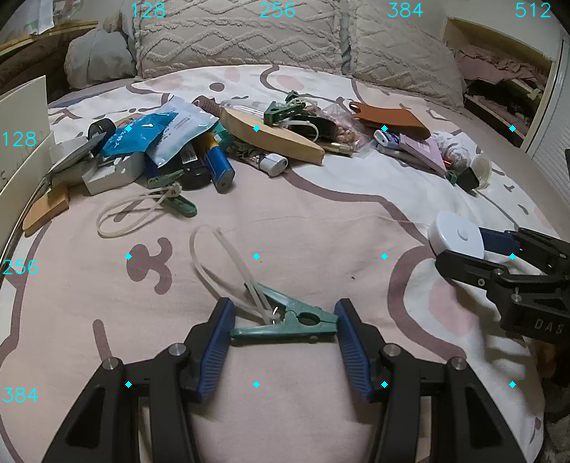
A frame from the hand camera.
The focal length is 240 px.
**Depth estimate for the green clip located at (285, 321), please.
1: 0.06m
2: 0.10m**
2: 0.10m

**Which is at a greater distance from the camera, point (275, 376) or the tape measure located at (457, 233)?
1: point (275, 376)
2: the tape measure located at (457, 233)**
2: the tape measure located at (457, 233)

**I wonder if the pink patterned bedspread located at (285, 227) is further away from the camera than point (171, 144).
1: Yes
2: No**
2: No

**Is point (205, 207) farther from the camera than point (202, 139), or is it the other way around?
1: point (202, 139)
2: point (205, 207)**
1: point (202, 139)

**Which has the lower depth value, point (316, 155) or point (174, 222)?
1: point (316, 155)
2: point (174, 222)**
2: point (174, 222)

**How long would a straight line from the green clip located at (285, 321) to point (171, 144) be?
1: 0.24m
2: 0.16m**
2: 0.16m

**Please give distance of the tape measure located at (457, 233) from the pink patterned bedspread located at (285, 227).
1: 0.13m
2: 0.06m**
1: 0.13m

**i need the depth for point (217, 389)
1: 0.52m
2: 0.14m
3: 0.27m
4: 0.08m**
4: 0.08m

